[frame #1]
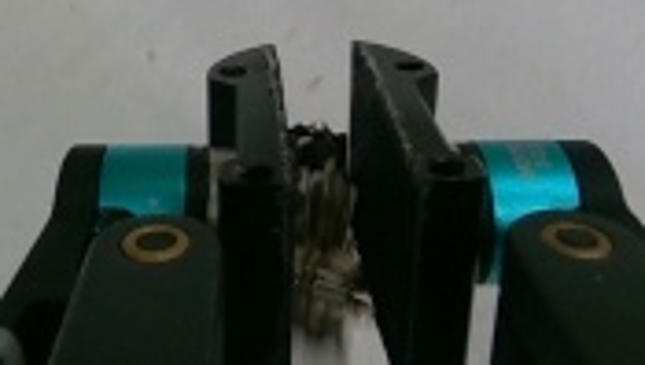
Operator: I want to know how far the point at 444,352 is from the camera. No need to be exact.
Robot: about 88mm
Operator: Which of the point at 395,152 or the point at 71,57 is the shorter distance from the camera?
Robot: the point at 395,152
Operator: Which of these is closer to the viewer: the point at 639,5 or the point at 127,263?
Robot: the point at 127,263
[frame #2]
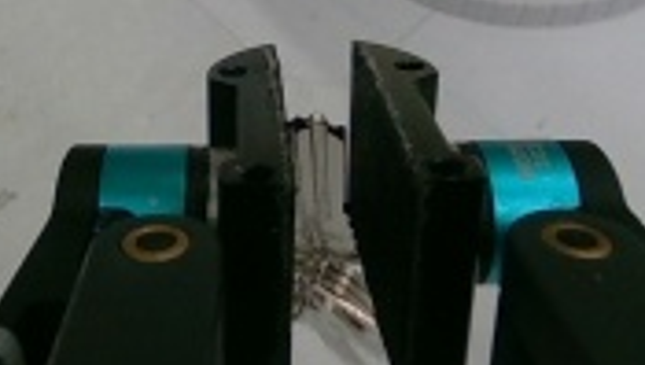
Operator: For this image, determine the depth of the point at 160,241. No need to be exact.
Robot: about 71mm
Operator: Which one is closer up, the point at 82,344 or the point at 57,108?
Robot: the point at 82,344
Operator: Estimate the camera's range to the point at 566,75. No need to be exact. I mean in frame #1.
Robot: about 209mm
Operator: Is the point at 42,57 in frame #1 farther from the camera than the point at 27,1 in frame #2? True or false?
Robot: false
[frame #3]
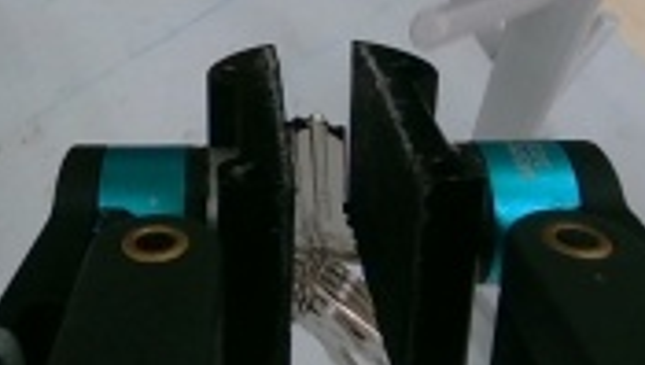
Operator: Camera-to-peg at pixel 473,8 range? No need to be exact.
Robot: about 157mm
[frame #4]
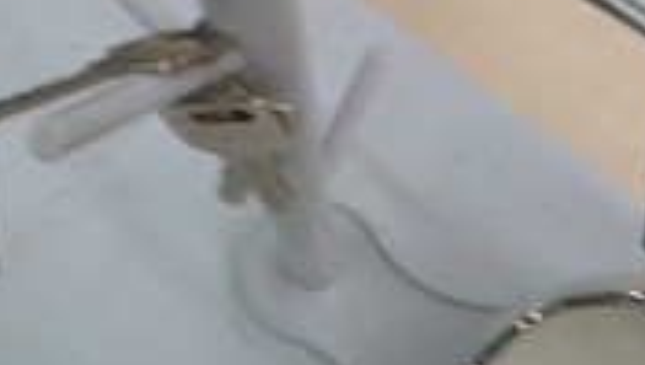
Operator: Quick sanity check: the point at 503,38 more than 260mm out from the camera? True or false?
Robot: true
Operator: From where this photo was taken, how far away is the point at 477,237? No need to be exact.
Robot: about 342mm
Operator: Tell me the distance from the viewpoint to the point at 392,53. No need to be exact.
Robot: about 379mm
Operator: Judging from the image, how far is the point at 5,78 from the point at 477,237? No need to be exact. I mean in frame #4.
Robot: about 238mm
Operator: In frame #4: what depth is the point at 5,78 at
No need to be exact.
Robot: about 387mm
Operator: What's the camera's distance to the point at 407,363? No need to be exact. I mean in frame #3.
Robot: about 89mm
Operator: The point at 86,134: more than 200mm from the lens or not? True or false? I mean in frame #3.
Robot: true
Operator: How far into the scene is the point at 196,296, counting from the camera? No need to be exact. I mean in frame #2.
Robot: about 63mm
